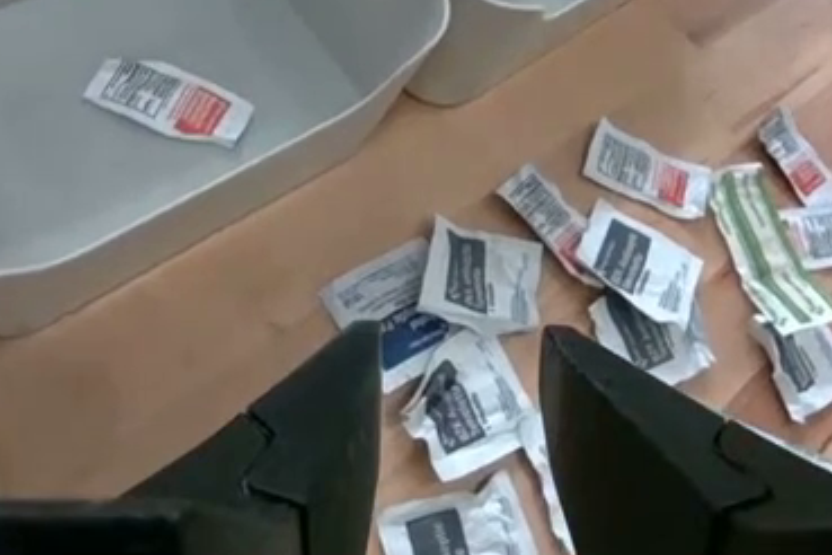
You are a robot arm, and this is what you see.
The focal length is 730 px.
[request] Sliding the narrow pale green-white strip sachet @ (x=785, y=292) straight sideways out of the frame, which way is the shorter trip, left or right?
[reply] right
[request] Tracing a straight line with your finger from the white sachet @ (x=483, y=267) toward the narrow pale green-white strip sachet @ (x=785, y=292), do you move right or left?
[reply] right
